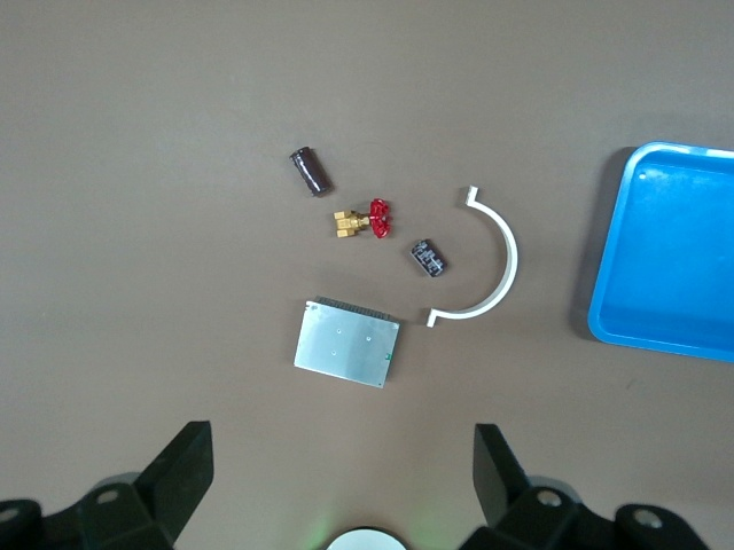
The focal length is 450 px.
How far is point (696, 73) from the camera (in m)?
0.551
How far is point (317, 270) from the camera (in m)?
0.632
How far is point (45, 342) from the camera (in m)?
0.681
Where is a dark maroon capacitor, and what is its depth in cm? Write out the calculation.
Location: (304, 159)
Edges: (298, 149), (325, 193)
Apparent size = sqrt((325 - 298)**2 + (193 - 149)**2) = 52 px
True size ~ 6.6 cm
Depth = focal length * true size / apparent size = 450 * 6.6 / 52 = 57.1 cm
